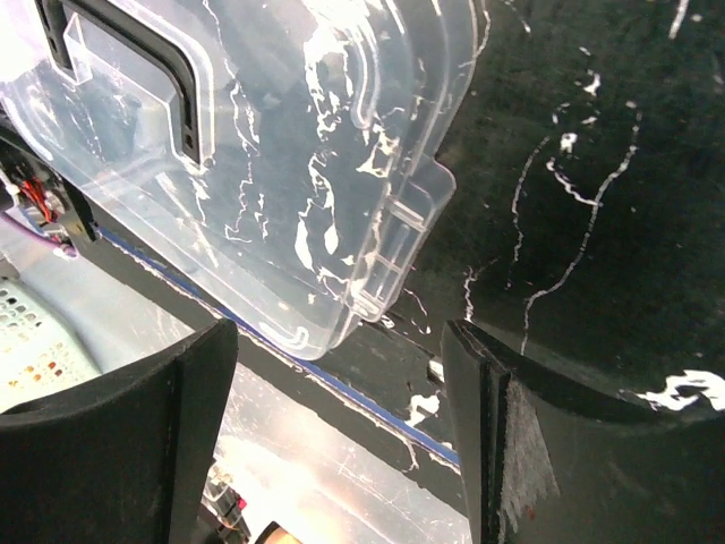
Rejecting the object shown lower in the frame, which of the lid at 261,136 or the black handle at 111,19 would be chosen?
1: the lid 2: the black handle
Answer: 2
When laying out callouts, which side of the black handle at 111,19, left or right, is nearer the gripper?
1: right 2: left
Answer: 1
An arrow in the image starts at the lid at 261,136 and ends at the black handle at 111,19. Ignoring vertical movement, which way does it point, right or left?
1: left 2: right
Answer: 1
